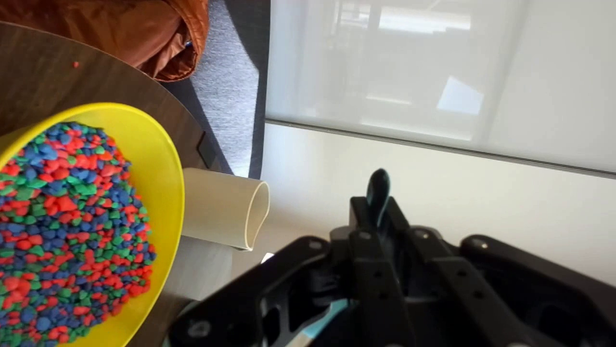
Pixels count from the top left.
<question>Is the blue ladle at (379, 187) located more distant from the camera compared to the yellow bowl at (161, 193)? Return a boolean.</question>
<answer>False</answer>
